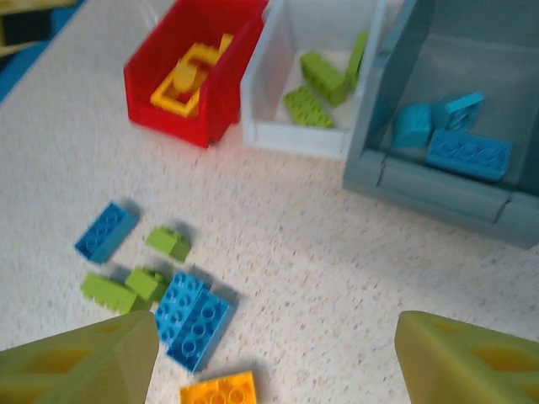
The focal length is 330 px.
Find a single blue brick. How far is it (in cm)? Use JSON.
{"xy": [105, 230], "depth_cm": 35.6}
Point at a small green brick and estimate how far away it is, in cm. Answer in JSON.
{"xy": [168, 242], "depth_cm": 32.0}
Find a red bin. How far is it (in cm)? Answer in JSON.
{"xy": [168, 93], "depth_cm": 40.9}
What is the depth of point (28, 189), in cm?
43.6
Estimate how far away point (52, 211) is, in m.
0.41
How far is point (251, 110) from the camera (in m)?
0.33
